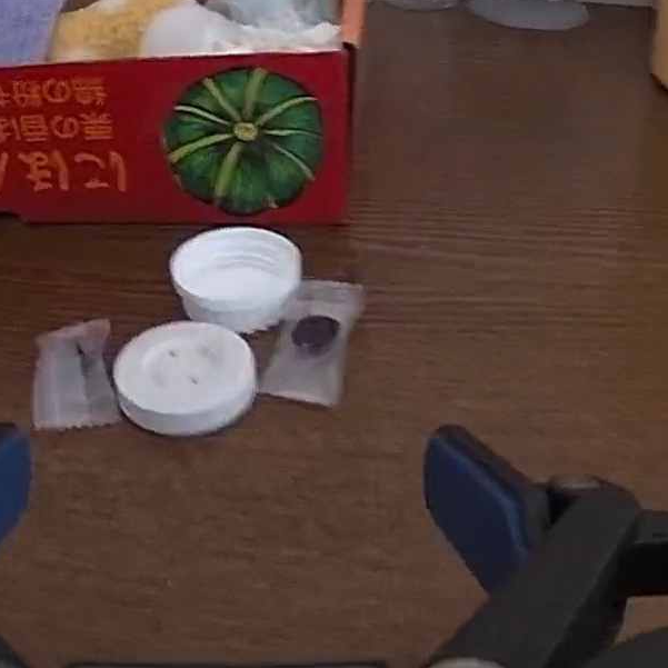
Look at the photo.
Query: Someone directly in front of the camera, looking back at it, wants to face the red box @ 37,141. Should they turn left or right?
[A] left
[B] right
Result: B
Query: The red box @ 37,141 lands on which side, left or right, if the image is flipped side-to-side?
[A] right
[B] left
Result: A
Query: Which side of centre, right or left, is the only one the bottle cap @ 185,377 is absent from?
[A] left
[B] right
Result: B
